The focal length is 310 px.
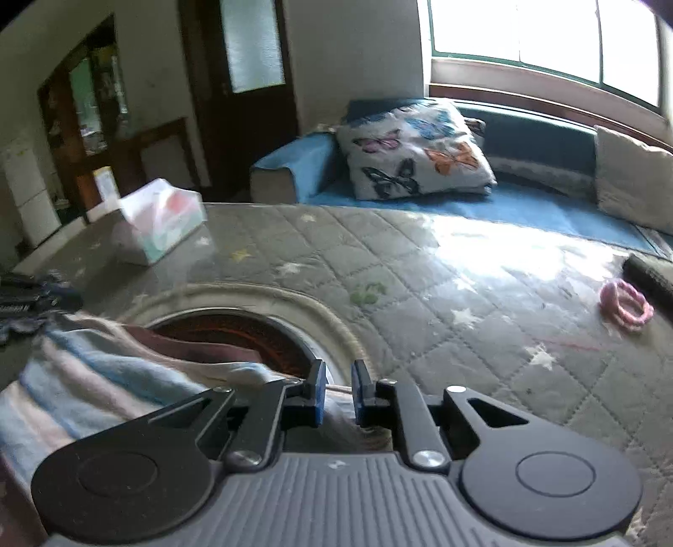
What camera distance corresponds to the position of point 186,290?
1.025 feet

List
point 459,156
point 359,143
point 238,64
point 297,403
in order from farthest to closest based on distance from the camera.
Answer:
point 238,64 > point 359,143 > point 459,156 > point 297,403

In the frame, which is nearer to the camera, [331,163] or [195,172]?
[331,163]

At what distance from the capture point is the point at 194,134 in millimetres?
2075

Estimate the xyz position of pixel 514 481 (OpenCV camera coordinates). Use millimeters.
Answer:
(34, 37, 44)

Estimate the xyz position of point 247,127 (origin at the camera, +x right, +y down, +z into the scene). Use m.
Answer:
(-0.693, -1.259, 2.101)

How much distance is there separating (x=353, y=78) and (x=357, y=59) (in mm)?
129

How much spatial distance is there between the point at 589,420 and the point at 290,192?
116.7 centimetres

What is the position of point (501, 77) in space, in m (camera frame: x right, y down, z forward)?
(1.189, -1.538, 1.618)

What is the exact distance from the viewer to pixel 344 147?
53.75 inches

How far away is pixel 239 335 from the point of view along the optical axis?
25.8 cm

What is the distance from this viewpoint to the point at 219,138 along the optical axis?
220.6cm

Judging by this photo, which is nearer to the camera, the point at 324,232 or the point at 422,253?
the point at 422,253

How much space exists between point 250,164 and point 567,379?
8.187 ft

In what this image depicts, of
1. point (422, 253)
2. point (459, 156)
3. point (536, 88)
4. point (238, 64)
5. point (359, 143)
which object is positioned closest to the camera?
point (422, 253)

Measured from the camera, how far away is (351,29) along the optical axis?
1319 mm

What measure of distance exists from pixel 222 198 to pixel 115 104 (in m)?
1.841

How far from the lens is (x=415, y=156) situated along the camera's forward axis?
1208 mm

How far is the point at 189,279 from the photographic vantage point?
327 mm

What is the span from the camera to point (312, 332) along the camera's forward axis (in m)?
0.250

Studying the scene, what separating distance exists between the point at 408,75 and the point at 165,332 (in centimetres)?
179.4

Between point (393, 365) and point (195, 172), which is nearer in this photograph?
point (393, 365)

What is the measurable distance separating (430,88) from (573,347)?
6.451 feet
